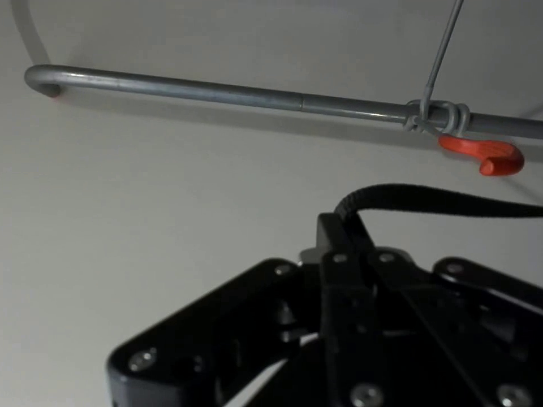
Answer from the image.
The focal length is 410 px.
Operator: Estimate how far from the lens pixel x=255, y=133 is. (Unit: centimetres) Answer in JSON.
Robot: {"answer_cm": 76.1}
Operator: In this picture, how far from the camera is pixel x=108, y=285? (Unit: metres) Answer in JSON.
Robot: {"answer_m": 0.714}
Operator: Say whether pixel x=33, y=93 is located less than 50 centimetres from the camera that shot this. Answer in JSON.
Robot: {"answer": false}
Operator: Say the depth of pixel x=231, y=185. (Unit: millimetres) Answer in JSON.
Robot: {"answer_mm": 747}
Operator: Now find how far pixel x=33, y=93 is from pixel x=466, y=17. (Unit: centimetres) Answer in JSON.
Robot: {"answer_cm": 82.7}
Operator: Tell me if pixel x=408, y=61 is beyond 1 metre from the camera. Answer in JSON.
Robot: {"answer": false}
